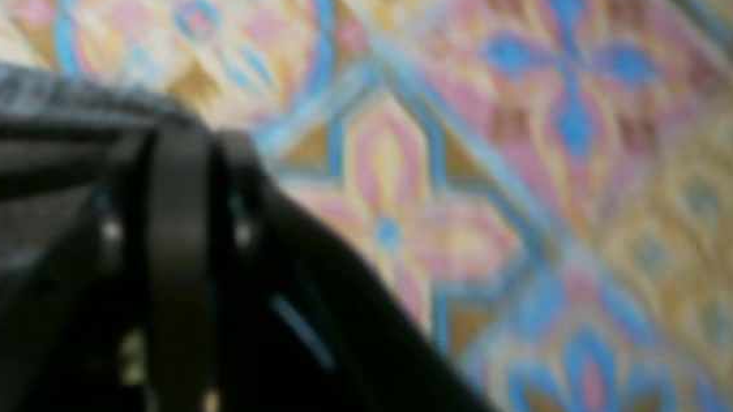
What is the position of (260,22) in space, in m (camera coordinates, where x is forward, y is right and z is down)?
(0.228, -0.034, -0.058)

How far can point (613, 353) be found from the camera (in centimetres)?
23.4

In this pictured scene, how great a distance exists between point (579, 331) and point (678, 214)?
5.5cm

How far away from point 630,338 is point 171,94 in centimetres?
15.7

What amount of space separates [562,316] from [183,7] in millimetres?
150

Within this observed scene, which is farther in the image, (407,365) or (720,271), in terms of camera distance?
(720,271)

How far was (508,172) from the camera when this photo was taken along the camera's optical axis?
241mm

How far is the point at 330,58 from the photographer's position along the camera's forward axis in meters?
0.233

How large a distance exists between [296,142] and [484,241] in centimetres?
6.4

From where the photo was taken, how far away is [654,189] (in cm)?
25.7

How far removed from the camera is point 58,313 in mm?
75

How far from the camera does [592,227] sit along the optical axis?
245 mm

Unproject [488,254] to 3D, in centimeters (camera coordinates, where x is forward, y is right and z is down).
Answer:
(23.0, 3.5, 1.5)

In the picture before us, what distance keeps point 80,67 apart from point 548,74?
152mm

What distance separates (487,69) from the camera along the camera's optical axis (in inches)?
9.85

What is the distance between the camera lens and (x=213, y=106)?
8.45 inches

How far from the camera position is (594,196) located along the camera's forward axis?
249mm

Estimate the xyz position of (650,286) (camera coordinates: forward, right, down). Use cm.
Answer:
(24.6, 8.4, 2.5)

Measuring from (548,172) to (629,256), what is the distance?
0.116ft

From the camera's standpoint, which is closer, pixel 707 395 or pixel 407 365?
pixel 407 365
